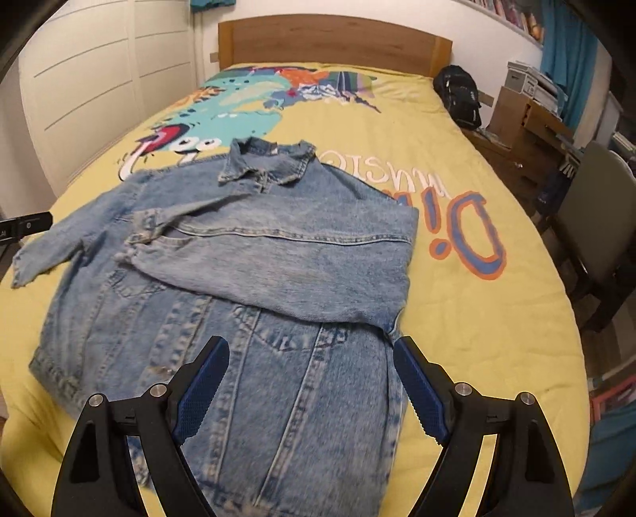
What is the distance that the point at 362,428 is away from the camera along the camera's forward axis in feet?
0.595

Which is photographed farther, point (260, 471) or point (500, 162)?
point (500, 162)

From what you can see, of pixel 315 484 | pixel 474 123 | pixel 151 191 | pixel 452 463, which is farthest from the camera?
pixel 474 123

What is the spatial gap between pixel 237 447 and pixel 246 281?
178mm

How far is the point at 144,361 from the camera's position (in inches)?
8.18

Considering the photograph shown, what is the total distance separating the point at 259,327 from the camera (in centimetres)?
24.4

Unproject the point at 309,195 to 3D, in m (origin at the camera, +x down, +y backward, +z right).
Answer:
(-0.124, -0.382, -0.005)

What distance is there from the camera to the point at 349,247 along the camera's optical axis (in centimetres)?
30.8

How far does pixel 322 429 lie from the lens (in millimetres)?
189

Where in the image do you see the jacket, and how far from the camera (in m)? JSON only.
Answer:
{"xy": [247, 254], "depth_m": 0.296}

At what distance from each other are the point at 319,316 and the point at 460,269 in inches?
8.67

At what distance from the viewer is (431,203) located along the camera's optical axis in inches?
15.73

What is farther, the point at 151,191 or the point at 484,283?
the point at 151,191

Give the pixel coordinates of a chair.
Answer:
[596,222]

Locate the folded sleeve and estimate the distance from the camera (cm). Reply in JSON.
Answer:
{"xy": [301, 271], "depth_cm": 28.4}

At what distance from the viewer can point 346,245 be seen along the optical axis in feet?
1.020

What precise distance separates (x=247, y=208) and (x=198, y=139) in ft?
1.264

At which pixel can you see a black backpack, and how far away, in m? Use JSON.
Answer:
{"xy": [456, 95], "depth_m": 1.001}

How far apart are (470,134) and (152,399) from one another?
1690 mm

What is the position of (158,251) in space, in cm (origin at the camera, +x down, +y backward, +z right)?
(-3.0, -29.3, -21.5)

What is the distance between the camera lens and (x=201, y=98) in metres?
0.852
